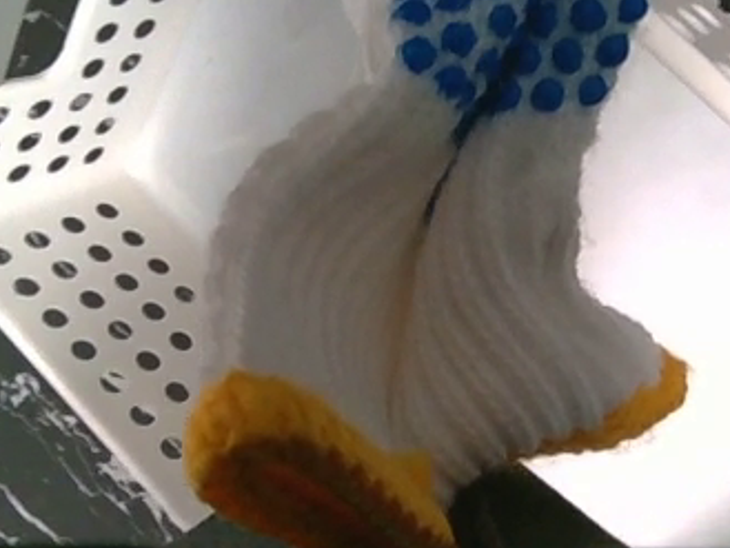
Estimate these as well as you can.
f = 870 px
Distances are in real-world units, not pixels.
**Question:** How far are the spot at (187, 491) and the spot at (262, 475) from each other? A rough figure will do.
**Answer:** 20 cm

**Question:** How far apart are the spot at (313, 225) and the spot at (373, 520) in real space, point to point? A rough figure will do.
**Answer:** 3 cm

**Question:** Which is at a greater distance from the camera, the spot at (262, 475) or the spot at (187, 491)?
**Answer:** The spot at (187, 491)

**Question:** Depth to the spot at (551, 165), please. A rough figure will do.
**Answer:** 9 cm

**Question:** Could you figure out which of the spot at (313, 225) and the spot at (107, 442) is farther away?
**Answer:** The spot at (107, 442)

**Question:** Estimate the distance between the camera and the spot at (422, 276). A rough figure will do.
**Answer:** 9 cm

